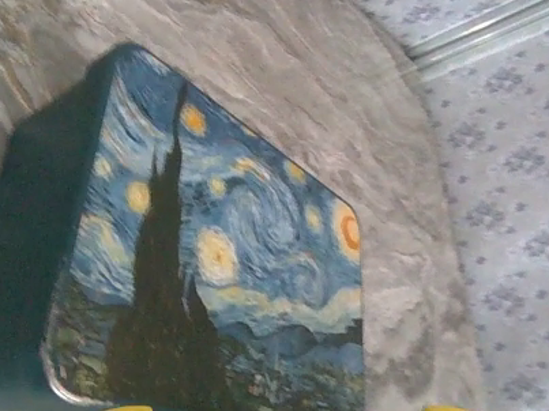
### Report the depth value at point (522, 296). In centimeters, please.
66.1 centimeters

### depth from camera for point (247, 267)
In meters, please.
0.217 meters

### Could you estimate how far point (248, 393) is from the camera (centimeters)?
19.8 centimeters

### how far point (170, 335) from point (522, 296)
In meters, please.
0.599 meters

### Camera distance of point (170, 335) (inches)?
6.9 inches

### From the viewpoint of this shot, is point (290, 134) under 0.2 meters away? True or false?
false

